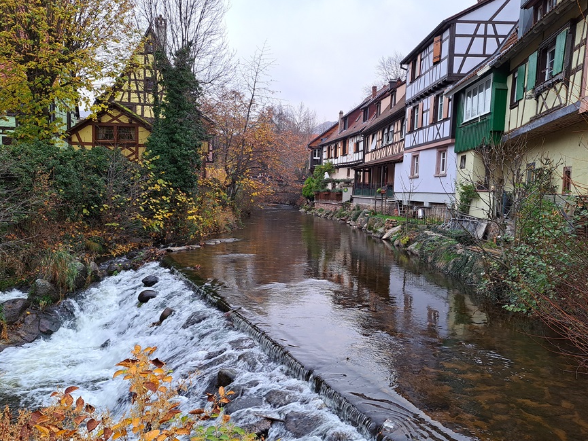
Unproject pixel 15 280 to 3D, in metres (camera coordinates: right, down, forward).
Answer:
(-7.00, 1.52, 10.97)

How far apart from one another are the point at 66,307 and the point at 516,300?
404 inches

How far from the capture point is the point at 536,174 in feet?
33.6

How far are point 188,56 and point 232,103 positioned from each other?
23.2ft

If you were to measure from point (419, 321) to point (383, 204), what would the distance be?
772 inches

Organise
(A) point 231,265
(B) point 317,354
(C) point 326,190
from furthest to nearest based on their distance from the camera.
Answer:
(C) point 326,190 > (A) point 231,265 > (B) point 317,354

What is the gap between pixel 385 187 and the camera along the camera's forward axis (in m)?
31.0

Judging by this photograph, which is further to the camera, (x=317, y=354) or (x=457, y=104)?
(x=457, y=104)

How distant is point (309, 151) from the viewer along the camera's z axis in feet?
213

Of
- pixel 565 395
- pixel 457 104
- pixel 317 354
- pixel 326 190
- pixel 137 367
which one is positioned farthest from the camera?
pixel 326 190

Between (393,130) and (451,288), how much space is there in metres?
20.8

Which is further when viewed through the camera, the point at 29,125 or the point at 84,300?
the point at 29,125

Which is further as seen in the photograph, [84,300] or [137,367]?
[84,300]

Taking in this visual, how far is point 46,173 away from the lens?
43.0ft

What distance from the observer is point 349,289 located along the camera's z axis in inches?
455

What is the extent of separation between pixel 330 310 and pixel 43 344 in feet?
20.3

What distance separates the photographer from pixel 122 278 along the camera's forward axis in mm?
13195

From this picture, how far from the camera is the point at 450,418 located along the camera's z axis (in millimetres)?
5162

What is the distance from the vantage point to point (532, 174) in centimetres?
1179

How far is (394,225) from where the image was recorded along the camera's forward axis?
22657mm

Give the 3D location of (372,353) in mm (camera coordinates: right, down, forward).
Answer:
(1312, 2216, 7169)

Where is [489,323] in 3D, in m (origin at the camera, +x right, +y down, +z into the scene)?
(4.05, 2.12, 8.90)

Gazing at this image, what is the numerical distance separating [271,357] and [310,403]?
1.63m
